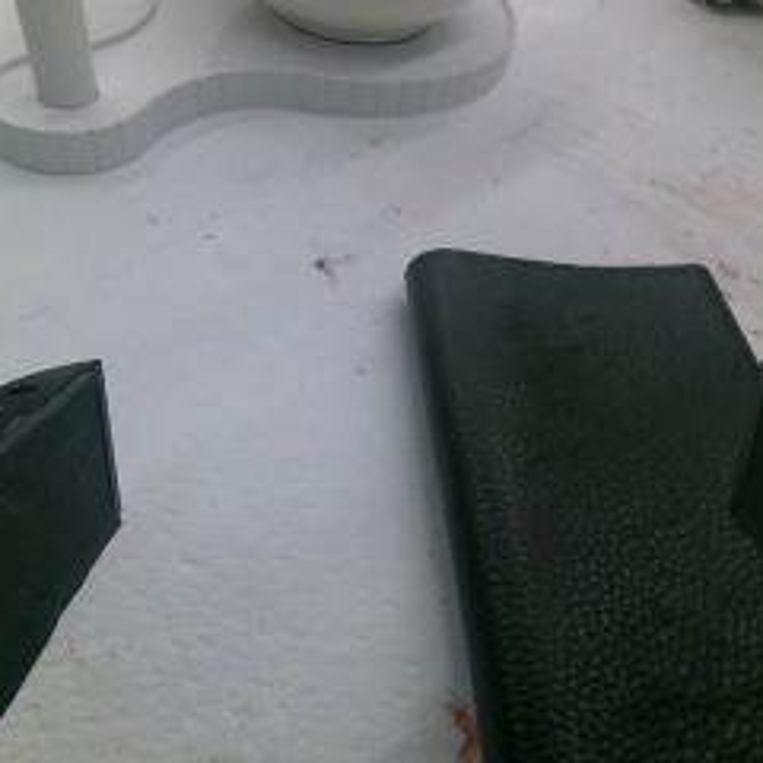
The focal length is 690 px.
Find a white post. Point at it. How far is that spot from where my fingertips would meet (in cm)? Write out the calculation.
Where the fingertips would meet: pixel (425, 420), depth ≈ 11.2 cm
White post: pixel (55, 49), depth ≈ 22.5 cm
Ahead = object depth - fingertip depth = 22.5 - 11.2 = 11.3 cm
Right of the fingertips ≈ -11.0 cm
Down from the fingertips ≈ -11.5 cm
Total distance = √(ahead² + right² + down²) = √(11.3² + (-11.0)² + (-11.5)²) = 19.5 cm
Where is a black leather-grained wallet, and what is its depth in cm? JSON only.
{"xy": [659, 656], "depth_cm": 13.3}
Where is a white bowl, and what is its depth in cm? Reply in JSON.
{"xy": [360, 30], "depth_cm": 28.0}
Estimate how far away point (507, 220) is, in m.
0.252
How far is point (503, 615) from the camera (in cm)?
13.5
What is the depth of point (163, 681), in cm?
13.2
